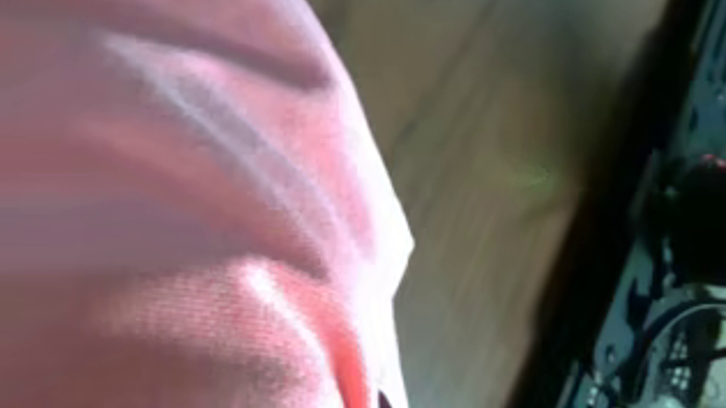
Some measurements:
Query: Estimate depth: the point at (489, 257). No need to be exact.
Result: about 35 centimetres
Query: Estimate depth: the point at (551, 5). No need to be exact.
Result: about 37 centimetres
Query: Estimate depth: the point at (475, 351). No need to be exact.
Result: about 35 centimetres
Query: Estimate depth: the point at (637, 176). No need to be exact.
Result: about 41 centimetres
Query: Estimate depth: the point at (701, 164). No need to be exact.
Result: about 42 centimetres
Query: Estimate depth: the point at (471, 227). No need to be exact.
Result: about 34 centimetres
